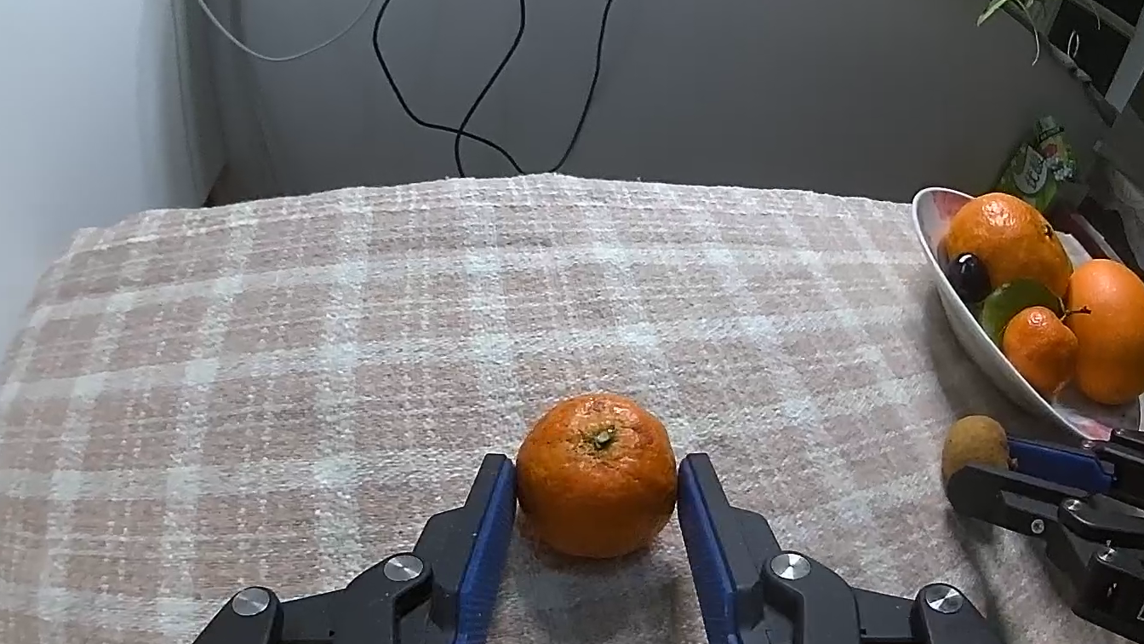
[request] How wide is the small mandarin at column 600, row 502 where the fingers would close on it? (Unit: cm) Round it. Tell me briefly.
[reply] About 4 cm, judging by the image.
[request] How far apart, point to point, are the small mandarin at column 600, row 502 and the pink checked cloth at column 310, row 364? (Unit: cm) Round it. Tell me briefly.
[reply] Roughly 10 cm in a straight line.
